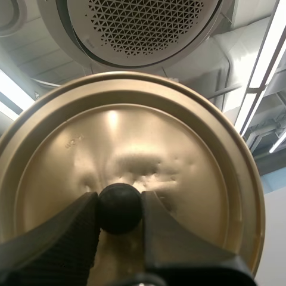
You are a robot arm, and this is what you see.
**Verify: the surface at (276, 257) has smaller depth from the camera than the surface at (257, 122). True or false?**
True

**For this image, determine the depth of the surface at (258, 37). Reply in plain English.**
1668 mm.

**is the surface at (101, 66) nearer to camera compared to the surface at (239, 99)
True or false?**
True

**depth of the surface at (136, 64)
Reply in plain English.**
Looks like 1115 mm.

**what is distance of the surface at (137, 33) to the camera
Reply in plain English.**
Its depth is about 992 mm.

